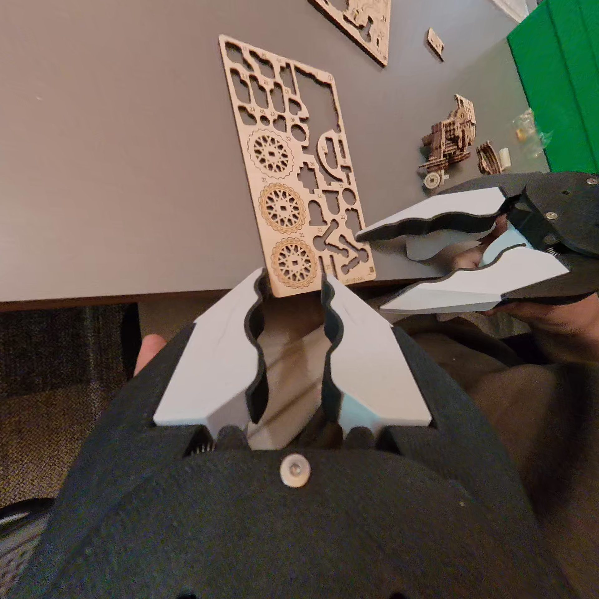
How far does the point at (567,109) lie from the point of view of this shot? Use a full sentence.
The camera sees the point at (567,109) at a depth of 39.8cm.
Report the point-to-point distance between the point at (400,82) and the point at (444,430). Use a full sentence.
Taking depth into account, the point at (400,82) and the point at (444,430) are 31.8cm apart.
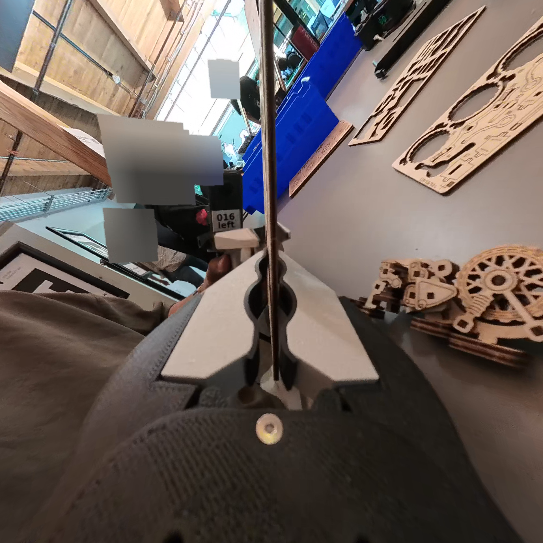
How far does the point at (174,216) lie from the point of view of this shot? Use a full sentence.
The camera sees the point at (174,216) at a depth of 116.8cm.
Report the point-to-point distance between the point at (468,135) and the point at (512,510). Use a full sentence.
Taking depth into account, the point at (468,135) and the point at (512,510) are 22.4cm apart.
